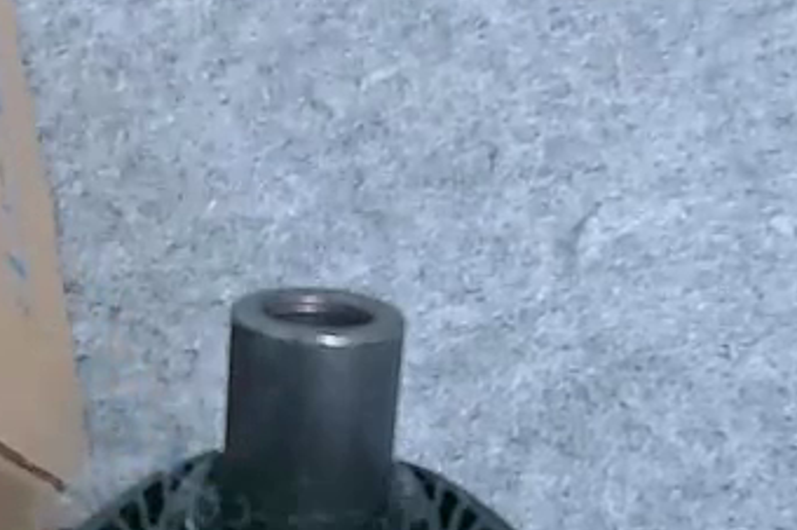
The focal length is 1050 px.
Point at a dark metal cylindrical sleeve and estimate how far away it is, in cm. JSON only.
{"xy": [317, 355], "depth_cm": 11.2}
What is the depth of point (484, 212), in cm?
22.7
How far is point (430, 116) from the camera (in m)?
0.241
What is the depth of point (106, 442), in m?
0.219
